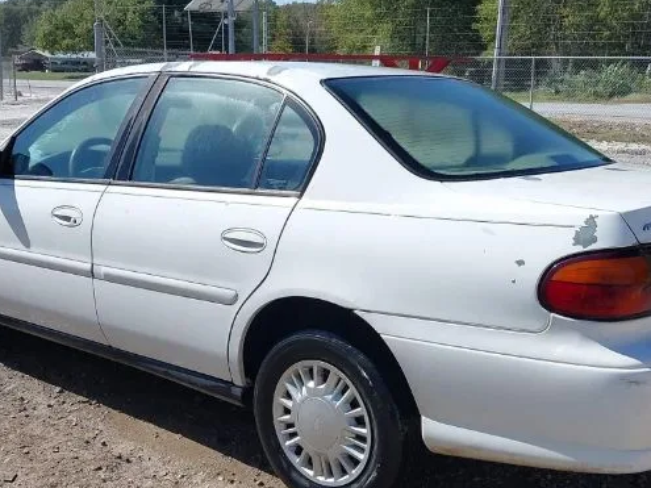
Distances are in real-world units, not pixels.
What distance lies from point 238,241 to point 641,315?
4.73 feet

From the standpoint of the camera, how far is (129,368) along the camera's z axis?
481 cm

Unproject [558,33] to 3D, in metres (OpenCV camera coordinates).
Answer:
(10.35, -9.34, 40.43)

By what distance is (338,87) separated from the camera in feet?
11.4

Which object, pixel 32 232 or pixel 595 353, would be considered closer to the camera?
pixel 595 353

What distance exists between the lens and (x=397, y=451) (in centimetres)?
302

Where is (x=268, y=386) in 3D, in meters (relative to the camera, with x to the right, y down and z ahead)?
(-0.21, 0.52, 3.34)

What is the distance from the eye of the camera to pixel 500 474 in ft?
11.8

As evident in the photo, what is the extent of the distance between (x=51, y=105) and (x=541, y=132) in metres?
2.36

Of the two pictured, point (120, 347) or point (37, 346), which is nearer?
point (120, 347)

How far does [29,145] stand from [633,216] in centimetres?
300

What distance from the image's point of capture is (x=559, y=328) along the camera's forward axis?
264 cm

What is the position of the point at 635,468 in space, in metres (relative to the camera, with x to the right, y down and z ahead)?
(0.92, 0.67, 2.65)

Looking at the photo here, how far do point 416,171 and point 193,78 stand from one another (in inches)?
49.4

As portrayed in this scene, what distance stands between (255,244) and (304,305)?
0.29 metres

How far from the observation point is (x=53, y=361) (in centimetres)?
492

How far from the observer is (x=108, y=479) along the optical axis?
356 cm

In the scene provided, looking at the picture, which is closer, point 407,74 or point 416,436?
point 416,436

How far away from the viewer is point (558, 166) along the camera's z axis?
11.5 feet

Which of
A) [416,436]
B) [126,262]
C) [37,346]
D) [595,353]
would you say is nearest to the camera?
[595,353]

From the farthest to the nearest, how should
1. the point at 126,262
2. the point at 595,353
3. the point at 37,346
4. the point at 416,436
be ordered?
1. the point at 37,346
2. the point at 126,262
3. the point at 416,436
4. the point at 595,353

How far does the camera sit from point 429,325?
2839 mm

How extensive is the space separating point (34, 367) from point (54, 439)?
3.22ft
